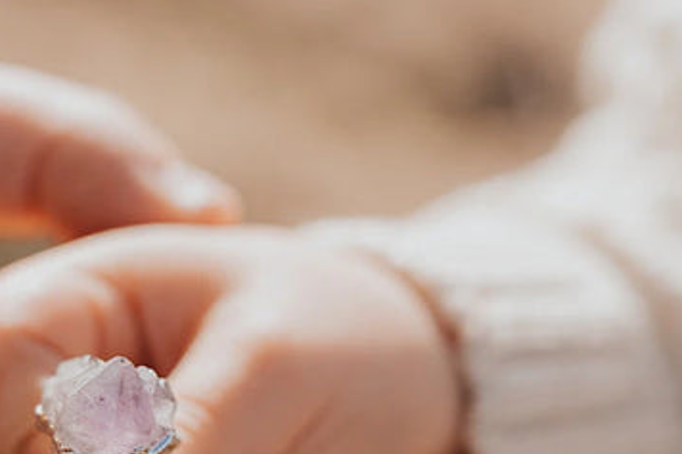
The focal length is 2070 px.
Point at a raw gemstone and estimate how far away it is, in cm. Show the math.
Position in the image: (108, 408)
Opposite edges: (43, 399), (173, 418)
Span in pixels = √((173 − 43)² + (418 − 399)²) = 131 px
Actual span ≈ 1.4 cm
Depth = focal length × actual span ÷ span in pixels = 2070 × 1.4 ÷ 131 = 22.1 cm
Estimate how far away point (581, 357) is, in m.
0.297
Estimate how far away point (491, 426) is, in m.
0.286
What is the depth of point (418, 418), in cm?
27.9
